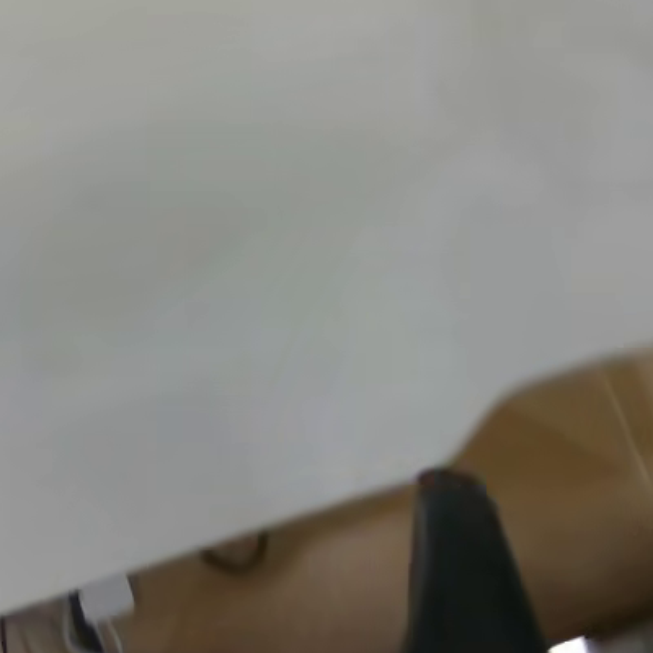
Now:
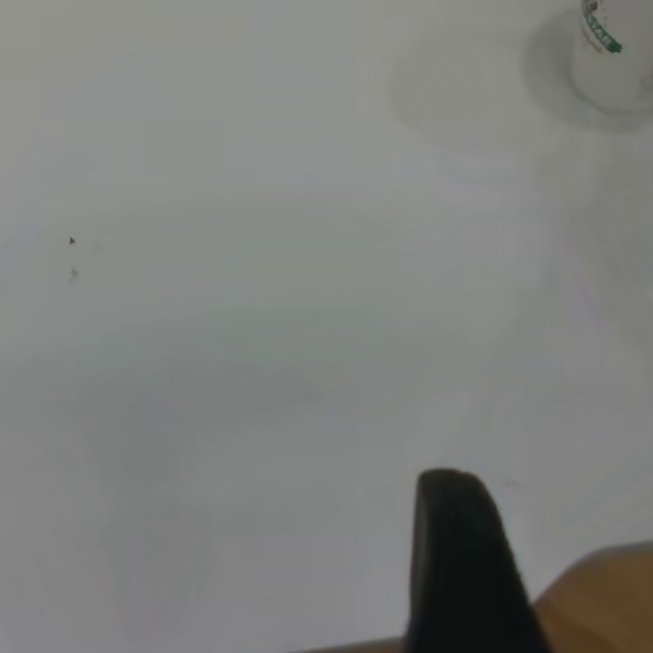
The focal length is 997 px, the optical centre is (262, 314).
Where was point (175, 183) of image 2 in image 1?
[30, 53]
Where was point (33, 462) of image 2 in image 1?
out of view
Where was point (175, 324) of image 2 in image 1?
[57, 214]
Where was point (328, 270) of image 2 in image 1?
[214, 132]
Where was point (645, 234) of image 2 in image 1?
[541, 48]
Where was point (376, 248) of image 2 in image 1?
[261, 102]
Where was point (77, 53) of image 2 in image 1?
out of view
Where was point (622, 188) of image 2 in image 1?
[513, 0]
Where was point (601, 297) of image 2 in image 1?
[501, 125]
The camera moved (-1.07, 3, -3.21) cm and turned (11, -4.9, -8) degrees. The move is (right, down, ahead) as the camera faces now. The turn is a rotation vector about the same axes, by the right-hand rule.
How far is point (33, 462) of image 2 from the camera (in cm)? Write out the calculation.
In image 1: out of view, so can't triangulate
Depth ≈ 50.0 cm
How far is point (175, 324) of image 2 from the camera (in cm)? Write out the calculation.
In image 1: (57, 214)
Lens distortion: small
With the camera's turn undone = (57, 214) rotated by (-11, 4.9, 8) degrees = (147, 384)
Shift in y = 384 − 324 = 60 px
Pixels from centre = 384 − 314 = 70 px
Depth = (focal length × move down − pixels from centre × move ahead) / shift = (997 × 3 − 70 × (-3.21)) / 60 = (2991 − (-224.7)) / 60 = 3215.7 / 60 = 53.6 cm
